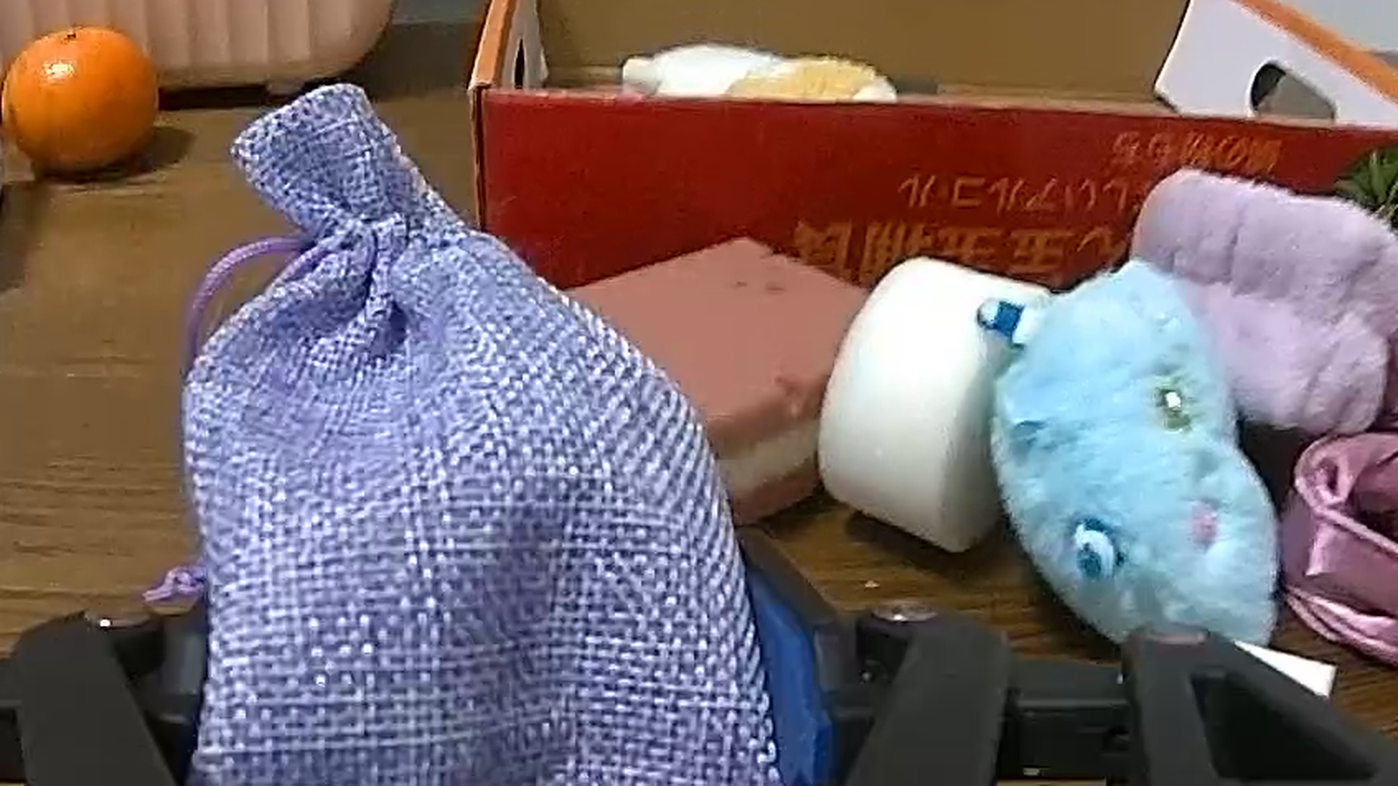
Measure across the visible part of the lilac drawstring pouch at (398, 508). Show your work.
Actual size ≈ 5.3 cm
Edges: (199, 551), (708, 442)
Apparent size = √((708 − 199)² + (551 − 442)²) = 521 px
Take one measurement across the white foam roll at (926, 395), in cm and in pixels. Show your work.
Actual size ≈ 5.6 cm
Edges: (895, 527), (957, 266)
Apparent size = √((957 − 895)² + (527 − 266)²) = 268 px
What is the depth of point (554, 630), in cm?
11.6
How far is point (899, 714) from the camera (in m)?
0.087
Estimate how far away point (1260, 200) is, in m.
0.252
